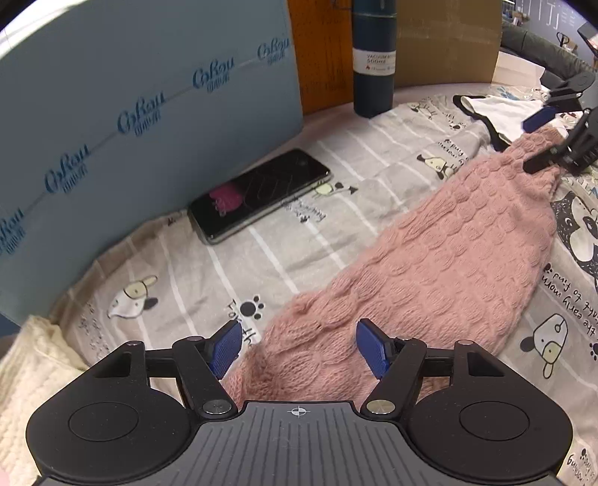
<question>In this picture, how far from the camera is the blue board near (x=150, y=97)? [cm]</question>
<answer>19.0 cm</answer>
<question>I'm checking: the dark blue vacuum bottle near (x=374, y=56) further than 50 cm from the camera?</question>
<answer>no</answer>
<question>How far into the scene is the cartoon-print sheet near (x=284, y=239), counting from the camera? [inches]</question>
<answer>10.7 in</answer>
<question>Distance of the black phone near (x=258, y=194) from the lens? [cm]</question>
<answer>30.4 cm</answer>
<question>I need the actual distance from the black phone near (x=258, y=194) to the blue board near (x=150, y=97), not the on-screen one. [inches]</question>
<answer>6.3 in</answer>
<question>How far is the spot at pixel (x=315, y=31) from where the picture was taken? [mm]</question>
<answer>301 mm</answer>
